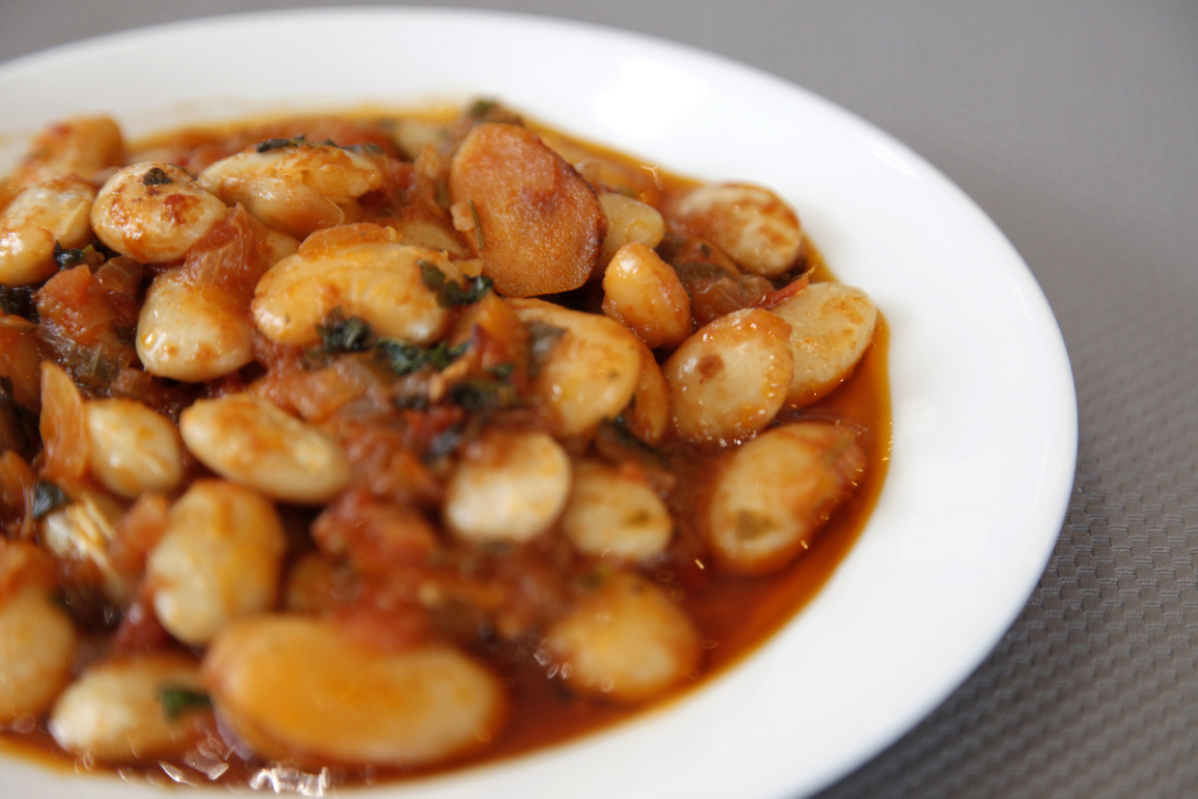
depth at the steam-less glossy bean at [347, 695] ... 11 cm
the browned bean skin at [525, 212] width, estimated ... 2 cm
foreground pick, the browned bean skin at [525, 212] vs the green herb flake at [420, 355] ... The green herb flake
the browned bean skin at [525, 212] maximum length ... 3 cm
